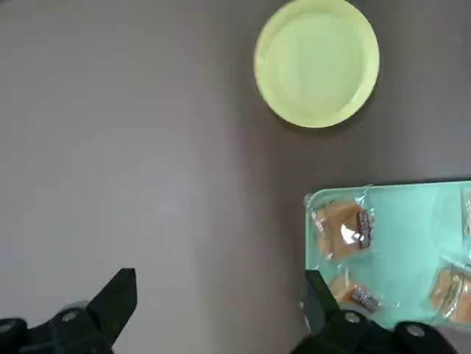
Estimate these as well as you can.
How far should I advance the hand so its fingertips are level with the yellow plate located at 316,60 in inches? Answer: 12
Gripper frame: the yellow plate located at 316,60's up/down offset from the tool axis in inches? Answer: up by 8
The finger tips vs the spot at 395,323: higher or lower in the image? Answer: higher
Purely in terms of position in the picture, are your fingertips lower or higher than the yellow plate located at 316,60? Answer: lower
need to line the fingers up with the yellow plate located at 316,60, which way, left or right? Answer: right
